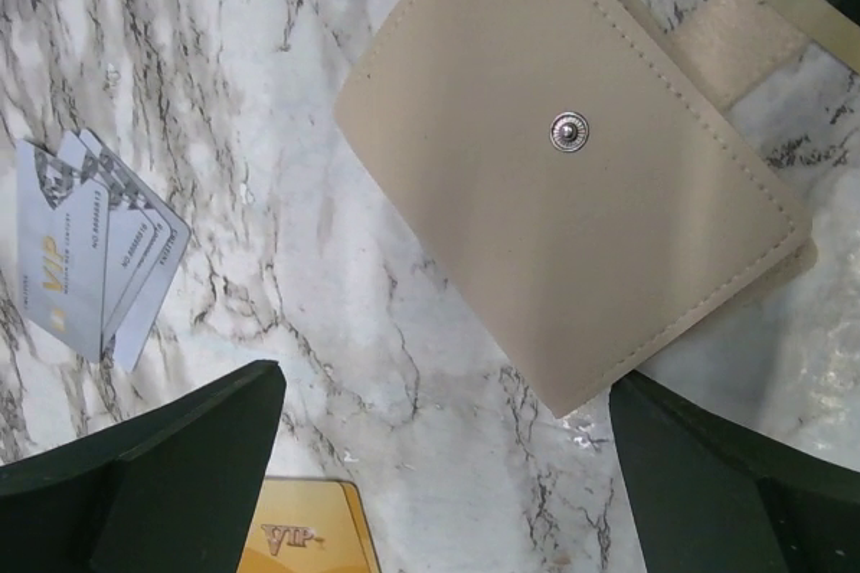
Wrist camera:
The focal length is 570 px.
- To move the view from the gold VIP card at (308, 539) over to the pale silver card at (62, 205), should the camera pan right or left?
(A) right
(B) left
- B
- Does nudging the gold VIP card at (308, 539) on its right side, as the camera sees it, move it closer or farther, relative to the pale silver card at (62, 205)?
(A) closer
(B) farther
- A
